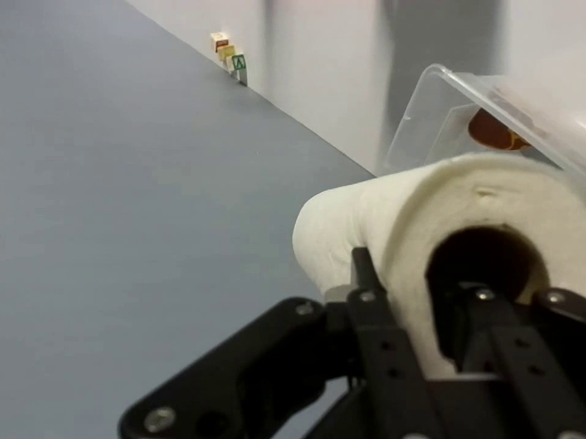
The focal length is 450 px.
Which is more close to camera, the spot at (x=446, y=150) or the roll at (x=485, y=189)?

the roll at (x=485, y=189)

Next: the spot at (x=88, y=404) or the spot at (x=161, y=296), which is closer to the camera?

the spot at (x=88, y=404)

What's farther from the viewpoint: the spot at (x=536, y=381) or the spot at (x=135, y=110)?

the spot at (x=135, y=110)

